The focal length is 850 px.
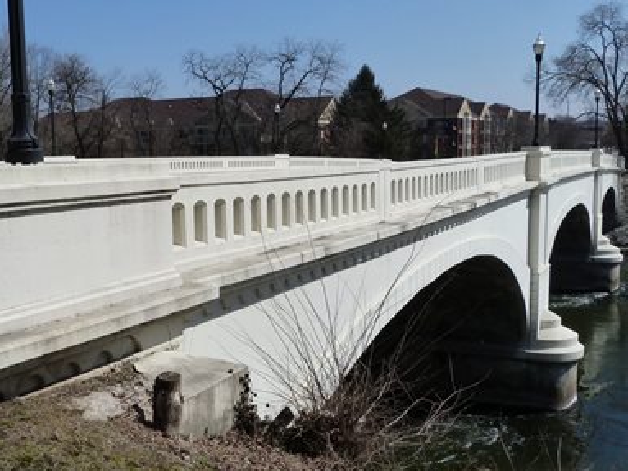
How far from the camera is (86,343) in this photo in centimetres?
516

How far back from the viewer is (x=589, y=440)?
63.2ft

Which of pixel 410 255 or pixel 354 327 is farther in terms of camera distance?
pixel 410 255

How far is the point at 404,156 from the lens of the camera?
236 feet

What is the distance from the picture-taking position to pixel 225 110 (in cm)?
6536

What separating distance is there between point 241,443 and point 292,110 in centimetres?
7025

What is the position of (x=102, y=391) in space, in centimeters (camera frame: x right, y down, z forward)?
(-134, 99, 528)

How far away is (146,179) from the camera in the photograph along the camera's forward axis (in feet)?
19.3

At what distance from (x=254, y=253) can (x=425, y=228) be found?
559cm

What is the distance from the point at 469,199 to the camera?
1556 cm

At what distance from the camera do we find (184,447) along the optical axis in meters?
5.08

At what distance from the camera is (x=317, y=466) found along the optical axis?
5.84 m

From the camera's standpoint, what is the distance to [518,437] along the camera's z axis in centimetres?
1966

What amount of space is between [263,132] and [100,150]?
15597mm

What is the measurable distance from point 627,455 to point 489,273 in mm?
5085

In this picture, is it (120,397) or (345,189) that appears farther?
(345,189)

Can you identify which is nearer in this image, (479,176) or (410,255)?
(410,255)

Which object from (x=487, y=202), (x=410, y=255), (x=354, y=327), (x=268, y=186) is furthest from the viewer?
(x=487, y=202)

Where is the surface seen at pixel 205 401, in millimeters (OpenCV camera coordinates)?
(-731, 1120, 5685)

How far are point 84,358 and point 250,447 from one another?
1.33m

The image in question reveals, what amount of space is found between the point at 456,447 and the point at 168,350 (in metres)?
13.3

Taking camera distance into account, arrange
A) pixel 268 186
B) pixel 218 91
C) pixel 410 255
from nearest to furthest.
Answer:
pixel 268 186 → pixel 410 255 → pixel 218 91

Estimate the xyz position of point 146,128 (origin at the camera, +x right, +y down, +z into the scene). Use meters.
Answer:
(-13.09, -8.35, 65.99)
